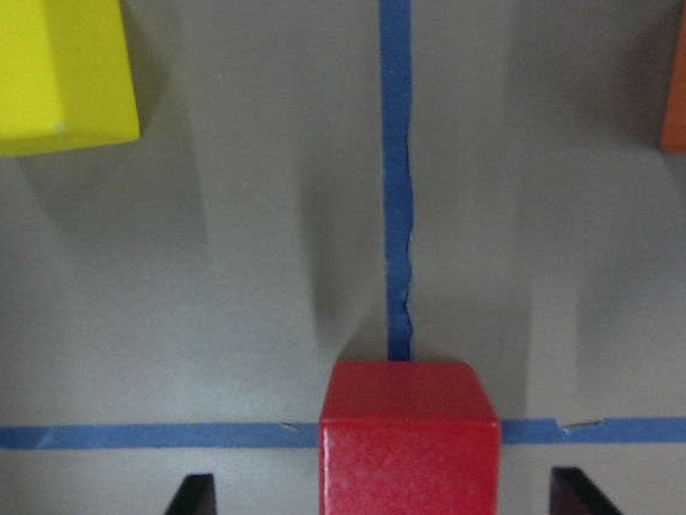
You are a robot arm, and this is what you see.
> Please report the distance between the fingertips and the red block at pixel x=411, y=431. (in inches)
0.8 inches
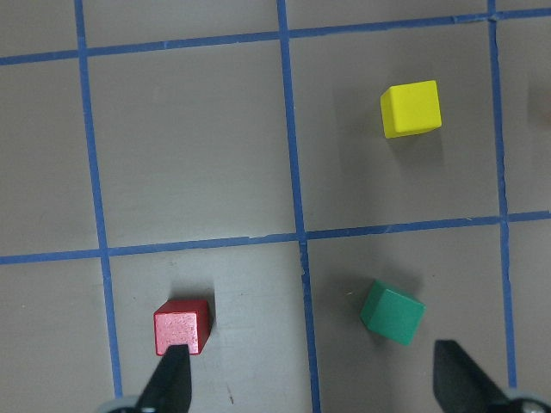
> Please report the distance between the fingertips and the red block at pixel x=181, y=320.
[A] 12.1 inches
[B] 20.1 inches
A
